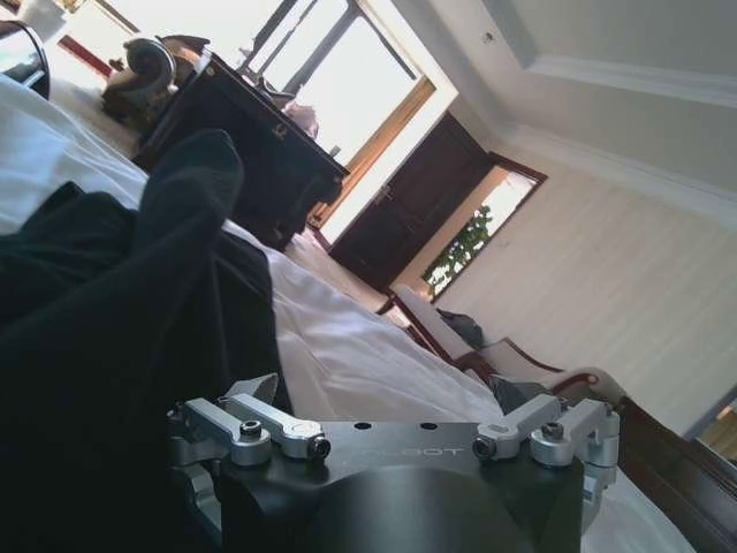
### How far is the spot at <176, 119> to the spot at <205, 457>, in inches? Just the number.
118.8

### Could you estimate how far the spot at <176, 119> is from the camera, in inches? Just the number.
108.7

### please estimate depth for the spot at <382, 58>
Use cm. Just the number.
472.2

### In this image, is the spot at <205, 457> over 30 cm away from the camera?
no

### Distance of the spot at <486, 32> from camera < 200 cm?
no

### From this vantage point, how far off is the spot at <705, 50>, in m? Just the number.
2.528

